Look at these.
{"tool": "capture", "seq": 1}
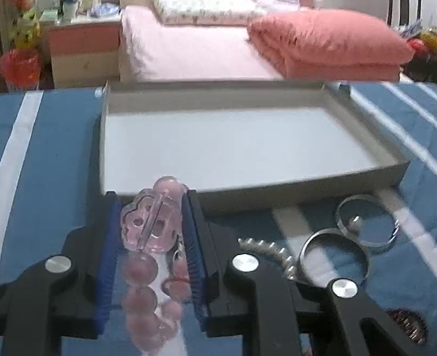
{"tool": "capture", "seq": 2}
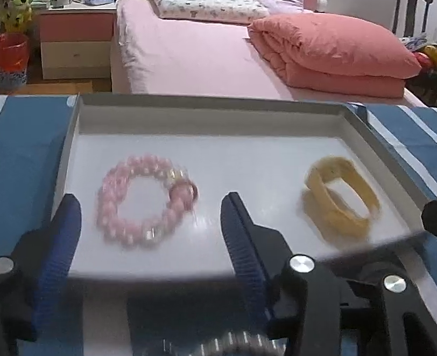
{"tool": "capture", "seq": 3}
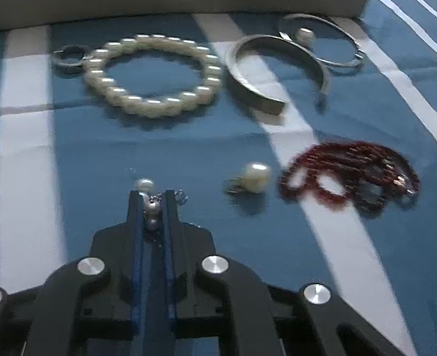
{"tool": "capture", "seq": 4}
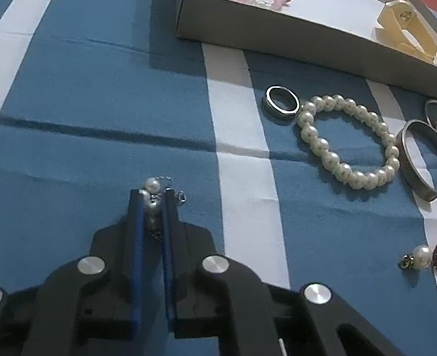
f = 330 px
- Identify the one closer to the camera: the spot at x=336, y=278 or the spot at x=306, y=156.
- The spot at x=336, y=278
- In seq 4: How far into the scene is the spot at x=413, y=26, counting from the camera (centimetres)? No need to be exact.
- Approximately 28 cm
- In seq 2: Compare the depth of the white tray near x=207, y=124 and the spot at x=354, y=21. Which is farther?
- The spot at x=354, y=21
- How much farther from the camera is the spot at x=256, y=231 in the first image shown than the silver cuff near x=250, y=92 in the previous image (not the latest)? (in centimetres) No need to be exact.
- 11 cm
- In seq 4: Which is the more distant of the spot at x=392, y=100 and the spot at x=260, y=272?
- The spot at x=392, y=100
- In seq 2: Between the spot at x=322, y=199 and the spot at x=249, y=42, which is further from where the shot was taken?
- The spot at x=249, y=42
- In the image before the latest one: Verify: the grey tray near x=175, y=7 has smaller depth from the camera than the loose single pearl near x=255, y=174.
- No
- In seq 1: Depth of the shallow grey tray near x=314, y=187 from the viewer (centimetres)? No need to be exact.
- Approximately 30 cm
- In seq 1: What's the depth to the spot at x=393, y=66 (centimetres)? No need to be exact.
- Approximately 136 cm
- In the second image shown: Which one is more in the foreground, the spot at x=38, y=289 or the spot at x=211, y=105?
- The spot at x=38, y=289
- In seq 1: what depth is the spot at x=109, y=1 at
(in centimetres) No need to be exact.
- Approximately 188 cm
